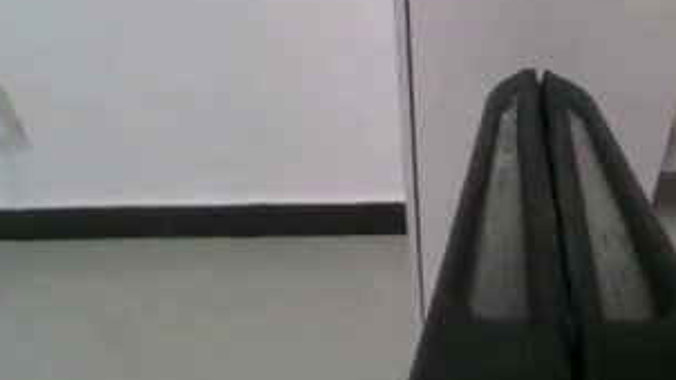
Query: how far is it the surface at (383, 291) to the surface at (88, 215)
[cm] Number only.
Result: 47.0
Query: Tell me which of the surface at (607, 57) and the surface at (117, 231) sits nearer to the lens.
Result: surface at (607, 57)
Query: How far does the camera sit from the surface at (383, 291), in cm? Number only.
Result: 113.6
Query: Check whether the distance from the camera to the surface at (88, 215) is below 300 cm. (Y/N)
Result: Y.
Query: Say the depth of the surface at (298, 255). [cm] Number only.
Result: 119.7
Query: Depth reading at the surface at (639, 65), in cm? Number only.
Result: 59.8
